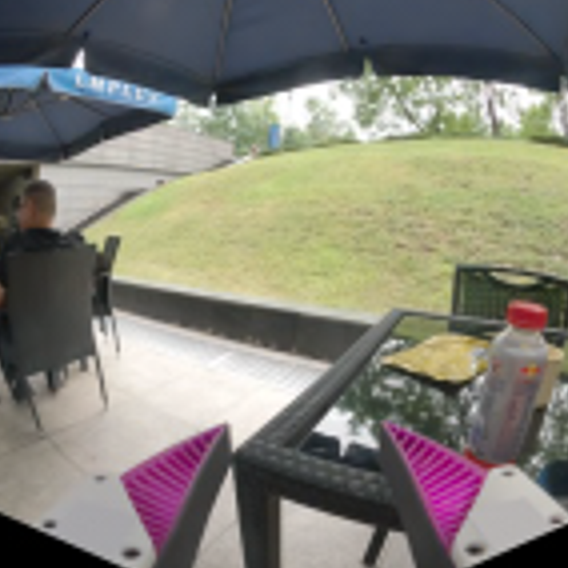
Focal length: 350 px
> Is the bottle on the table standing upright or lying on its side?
The bottle is standing upright.
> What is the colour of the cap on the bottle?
The cap is red.
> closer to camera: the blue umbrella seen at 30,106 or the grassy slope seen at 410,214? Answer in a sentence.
The blue umbrella is closest.
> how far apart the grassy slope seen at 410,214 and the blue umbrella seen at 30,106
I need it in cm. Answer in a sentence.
I'd say 449 cm.
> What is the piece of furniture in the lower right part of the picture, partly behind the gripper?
A dark table with a glossy top.
